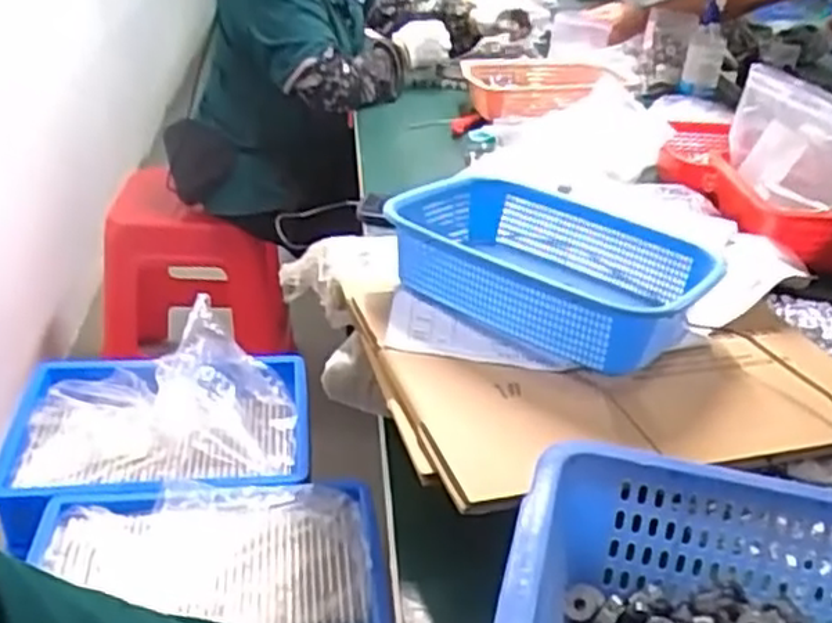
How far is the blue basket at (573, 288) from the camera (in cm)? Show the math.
Edge pixels: (382, 210), (686, 318)
Actual span ≈ 30.0 cm
Span in pixels = sqrt((686 - 382)^2 + (318 - 210)^2) = 323 px
Focal length ≈ 860 px
Distance from the camera = focal length * actual span / span in pixels = 860 * 30.0 / 323 = 79.9 cm
